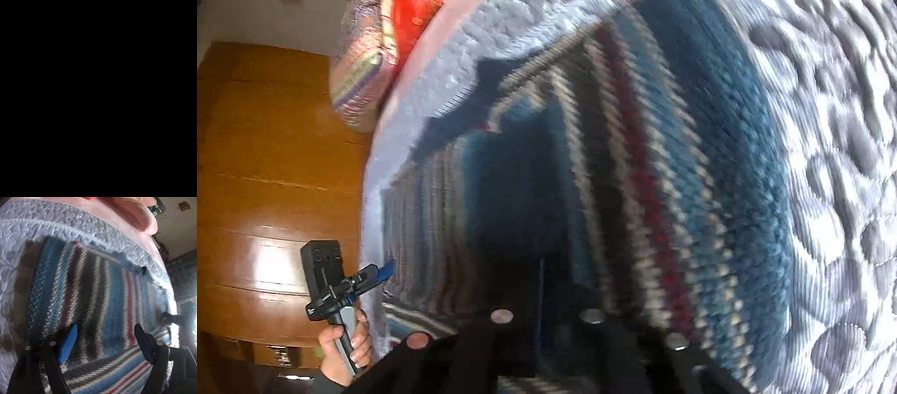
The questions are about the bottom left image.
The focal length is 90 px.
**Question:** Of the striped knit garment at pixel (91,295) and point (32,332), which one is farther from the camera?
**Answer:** The striped knit garment at pixel (91,295).

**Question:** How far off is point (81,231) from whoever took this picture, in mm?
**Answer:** 173 mm.

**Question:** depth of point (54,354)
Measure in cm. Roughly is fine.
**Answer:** 6 cm.

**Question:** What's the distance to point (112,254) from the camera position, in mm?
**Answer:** 204 mm.

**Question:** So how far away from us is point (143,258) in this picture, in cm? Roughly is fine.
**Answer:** 36 cm.

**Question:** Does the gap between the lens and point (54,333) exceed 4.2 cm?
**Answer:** Yes.

